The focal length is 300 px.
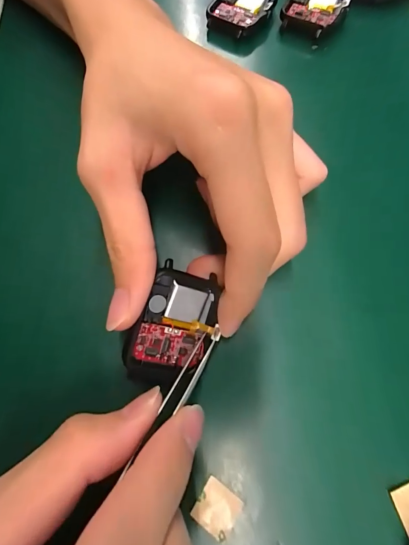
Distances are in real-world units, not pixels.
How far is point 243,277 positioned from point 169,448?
5.9cm

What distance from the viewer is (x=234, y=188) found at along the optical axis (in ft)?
0.31

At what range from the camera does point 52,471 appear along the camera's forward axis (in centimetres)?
10.3

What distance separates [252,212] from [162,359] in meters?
0.07

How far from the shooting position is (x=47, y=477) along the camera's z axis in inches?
4.04

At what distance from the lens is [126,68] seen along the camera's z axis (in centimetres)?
10.4

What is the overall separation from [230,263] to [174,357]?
0.05m

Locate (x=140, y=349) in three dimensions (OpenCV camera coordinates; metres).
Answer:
(-0.027, 0.028, 0.130)

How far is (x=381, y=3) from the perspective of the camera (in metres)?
0.18

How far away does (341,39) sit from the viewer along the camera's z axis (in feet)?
0.59

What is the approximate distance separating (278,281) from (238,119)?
19.1 cm

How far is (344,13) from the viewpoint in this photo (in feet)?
0.56

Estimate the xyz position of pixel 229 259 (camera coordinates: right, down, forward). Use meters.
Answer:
(0.008, -0.007, 0.112)

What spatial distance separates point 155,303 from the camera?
127mm

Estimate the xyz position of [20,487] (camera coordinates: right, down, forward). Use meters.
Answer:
(-0.056, 0.062, 0.101)

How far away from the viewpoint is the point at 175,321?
0.444ft
